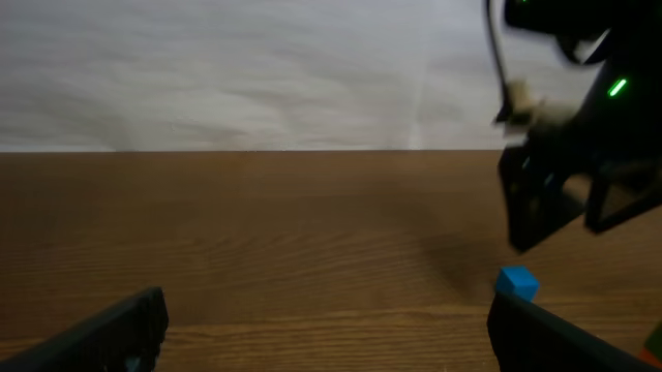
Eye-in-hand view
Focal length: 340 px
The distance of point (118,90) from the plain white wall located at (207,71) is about 6.0 inches.
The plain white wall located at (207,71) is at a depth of 22.1 inches.
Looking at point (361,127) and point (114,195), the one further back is point (361,127).
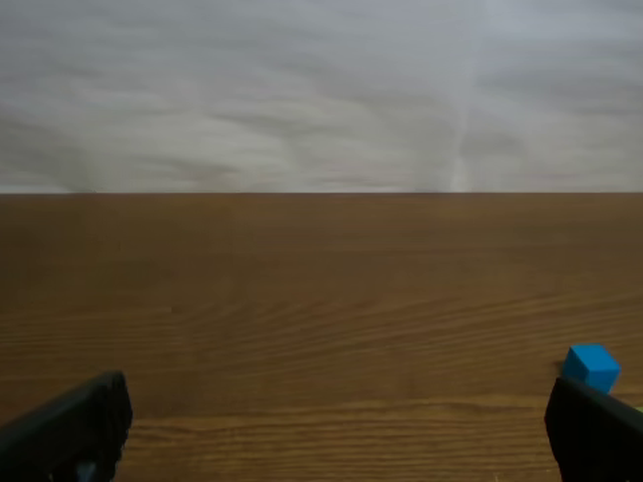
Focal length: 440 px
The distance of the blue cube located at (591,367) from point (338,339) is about 7.7 inches.
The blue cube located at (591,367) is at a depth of 12.4 inches.
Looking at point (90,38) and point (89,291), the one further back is point (90,38).
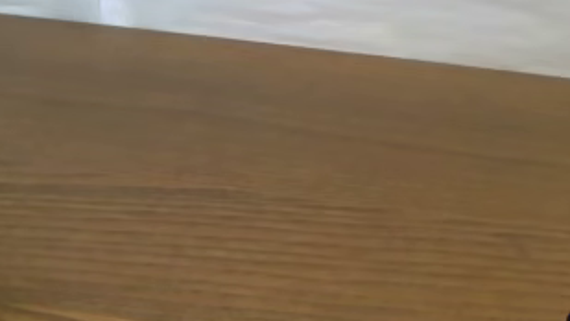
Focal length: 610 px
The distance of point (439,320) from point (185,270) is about 5.7 inches.
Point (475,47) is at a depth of 24.7 inches.
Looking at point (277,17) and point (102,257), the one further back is point (277,17).
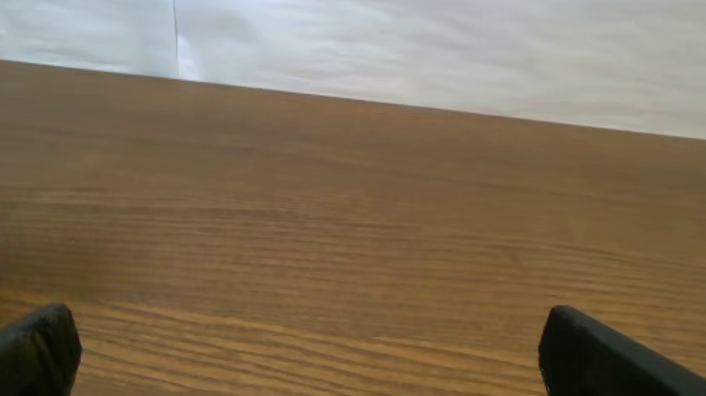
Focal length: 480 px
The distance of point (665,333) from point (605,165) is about 10.1 inches.
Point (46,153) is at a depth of 17.3 inches.
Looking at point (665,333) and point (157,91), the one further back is point (157,91).
